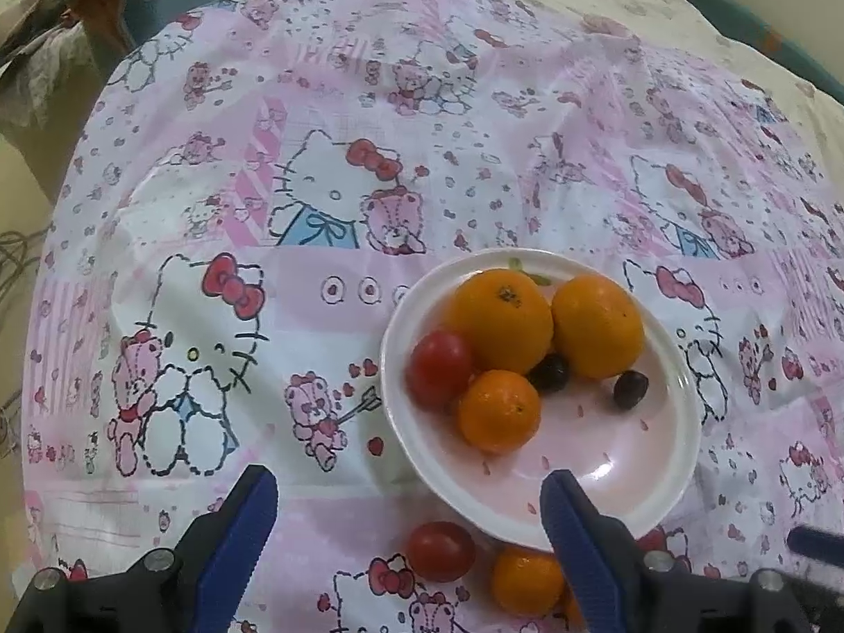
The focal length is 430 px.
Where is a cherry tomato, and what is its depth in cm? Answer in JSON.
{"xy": [441, 552], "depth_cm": 18.2}
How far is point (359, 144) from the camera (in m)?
0.319
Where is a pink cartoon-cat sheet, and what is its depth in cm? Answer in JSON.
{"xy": [336, 128], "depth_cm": 32.5}
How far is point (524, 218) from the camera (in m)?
0.301
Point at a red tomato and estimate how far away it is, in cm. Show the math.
Position in the image: (441, 364)
Opposite edges: (423, 408), (454, 332)
Size in pixels = sqrt((454 - 423)^2 + (408 - 332)^2) = 82 px
True size ≈ 4.2 cm
Depth = focal length * true size / size in pixels = 430 * 4.2 / 82 = 22.0 cm
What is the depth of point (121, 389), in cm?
20.2
